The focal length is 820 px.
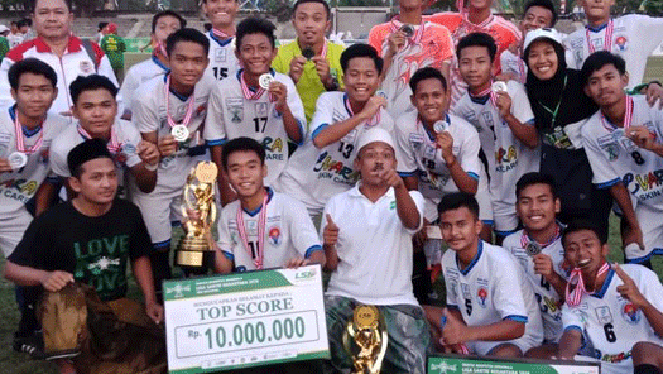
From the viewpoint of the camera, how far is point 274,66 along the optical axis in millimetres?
6152

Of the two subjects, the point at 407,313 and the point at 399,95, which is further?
the point at 399,95

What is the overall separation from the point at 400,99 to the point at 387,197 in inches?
52.7

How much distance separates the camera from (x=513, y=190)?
543cm

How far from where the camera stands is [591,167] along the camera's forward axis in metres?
5.00

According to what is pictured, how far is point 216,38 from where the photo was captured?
6335mm

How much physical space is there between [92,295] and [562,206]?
9.27 feet

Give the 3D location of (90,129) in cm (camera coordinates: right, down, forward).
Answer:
(-143, -34, 494)

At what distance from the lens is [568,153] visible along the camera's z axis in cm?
507

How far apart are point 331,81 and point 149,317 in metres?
2.07

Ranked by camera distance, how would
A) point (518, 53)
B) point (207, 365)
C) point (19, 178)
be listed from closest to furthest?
point (207, 365)
point (19, 178)
point (518, 53)

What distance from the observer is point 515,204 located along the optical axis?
17.3 ft

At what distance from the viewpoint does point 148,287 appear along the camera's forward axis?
478 cm

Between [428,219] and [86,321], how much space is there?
234 cm

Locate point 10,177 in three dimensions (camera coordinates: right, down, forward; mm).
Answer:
(-1883, -55, 4915)

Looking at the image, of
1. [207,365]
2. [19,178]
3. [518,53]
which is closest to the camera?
[207,365]

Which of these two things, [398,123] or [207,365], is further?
[398,123]

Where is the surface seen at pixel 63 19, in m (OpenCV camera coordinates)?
(-1.82, -1.14, 5.70)

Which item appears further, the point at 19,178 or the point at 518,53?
the point at 518,53

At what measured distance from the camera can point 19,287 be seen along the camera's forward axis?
5.38 m

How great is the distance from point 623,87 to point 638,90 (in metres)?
0.46

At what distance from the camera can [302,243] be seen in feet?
15.4

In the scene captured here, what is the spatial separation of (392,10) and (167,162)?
103 feet
